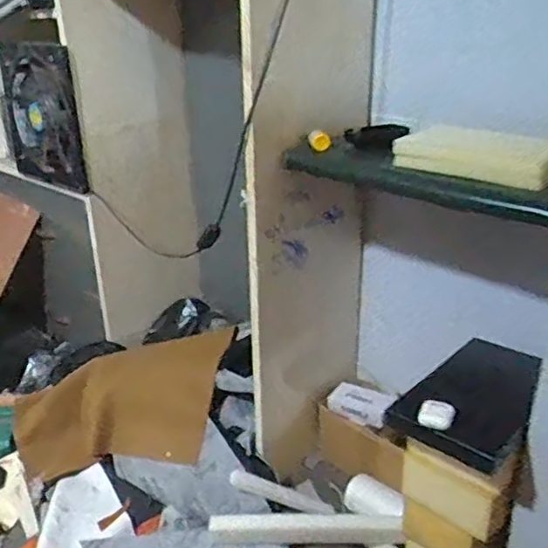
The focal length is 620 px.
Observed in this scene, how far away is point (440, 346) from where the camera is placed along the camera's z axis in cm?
124.8

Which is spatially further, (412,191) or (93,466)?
(93,466)

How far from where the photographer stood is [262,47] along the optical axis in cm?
87.8

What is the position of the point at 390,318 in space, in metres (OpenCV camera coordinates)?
(0.240, 0.093, 1.274)

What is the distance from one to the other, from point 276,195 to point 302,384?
38.9 centimetres

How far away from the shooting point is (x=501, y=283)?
1.102 m

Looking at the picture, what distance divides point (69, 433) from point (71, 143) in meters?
0.589

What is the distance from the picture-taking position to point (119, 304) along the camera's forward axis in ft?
4.705

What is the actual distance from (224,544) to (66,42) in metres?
0.967

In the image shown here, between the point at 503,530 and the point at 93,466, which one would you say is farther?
the point at 93,466

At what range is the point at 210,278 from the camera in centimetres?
152.2

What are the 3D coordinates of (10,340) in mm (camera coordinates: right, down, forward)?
(-664, 168, 1561)

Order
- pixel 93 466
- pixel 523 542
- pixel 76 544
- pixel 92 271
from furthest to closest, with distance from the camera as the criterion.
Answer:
pixel 92 271, pixel 93 466, pixel 76 544, pixel 523 542

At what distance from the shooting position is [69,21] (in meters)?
1.169

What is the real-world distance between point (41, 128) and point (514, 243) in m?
0.996

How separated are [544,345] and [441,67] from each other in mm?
527

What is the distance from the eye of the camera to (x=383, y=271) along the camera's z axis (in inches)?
48.39

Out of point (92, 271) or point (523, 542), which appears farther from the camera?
point (92, 271)

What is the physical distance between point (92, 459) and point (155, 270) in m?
0.447

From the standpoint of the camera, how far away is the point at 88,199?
1319mm

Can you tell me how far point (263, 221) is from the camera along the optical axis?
1.159m

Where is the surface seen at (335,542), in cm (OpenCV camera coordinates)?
(10.8, 47.2, 107.6)

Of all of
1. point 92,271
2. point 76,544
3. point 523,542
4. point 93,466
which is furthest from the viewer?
point 92,271
